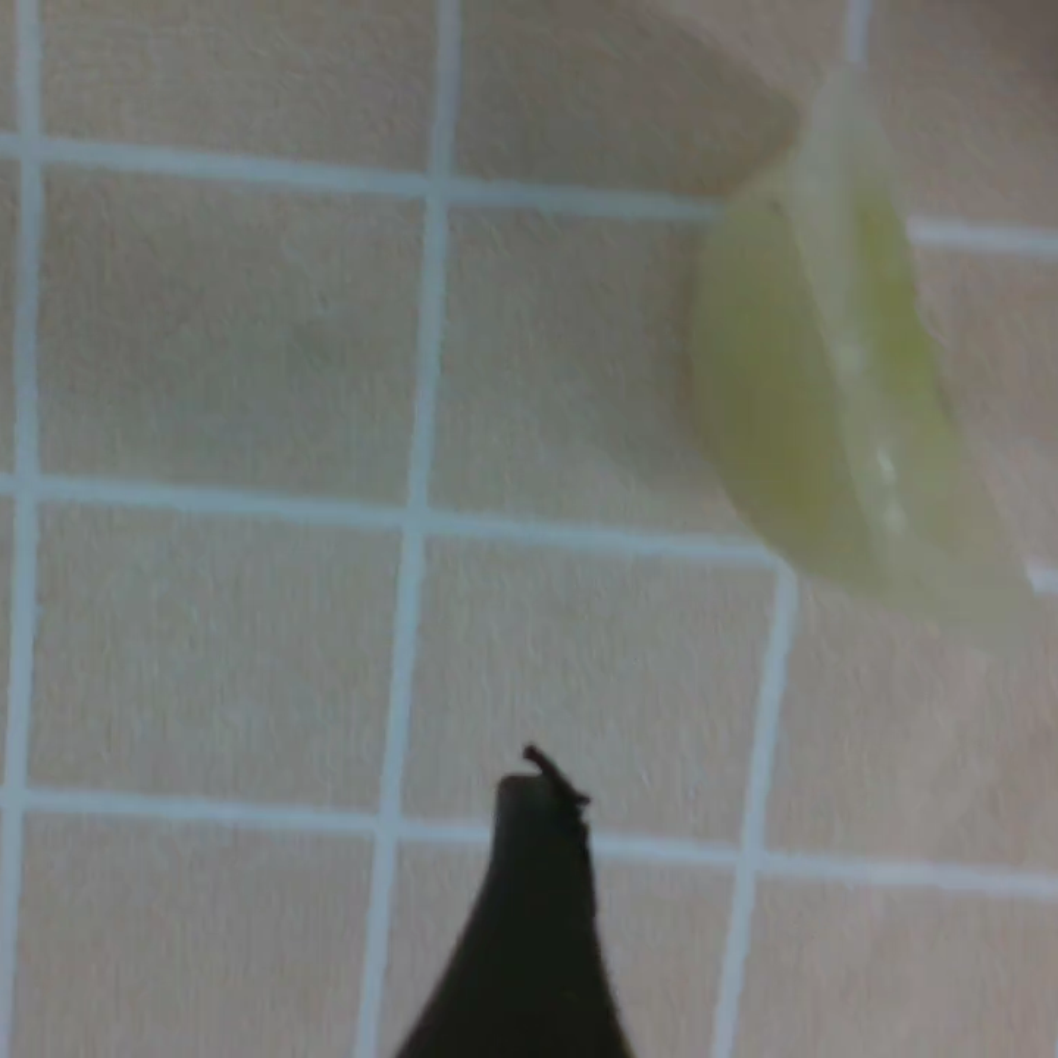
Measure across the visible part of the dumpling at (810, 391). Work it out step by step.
True size ≈ 3.4 cm
Opposite edges: (685, 432), (938, 350)
Size in pixels = √((938 - 685)² + (432 - 350)²) = 266 px
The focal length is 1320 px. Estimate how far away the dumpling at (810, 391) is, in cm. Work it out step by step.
Distance from the camera = focal length × true size / size in pixels = 1320 × 3.4 / 266 = 16.9 cm
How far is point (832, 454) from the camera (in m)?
0.17
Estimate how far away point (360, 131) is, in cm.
16.2
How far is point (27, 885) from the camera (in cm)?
17.6
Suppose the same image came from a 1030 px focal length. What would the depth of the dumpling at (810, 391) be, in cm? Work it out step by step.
Distance from the camera = focal length × true size / size in pixels = 1030 × 3.4 / 266 = 13.2 cm
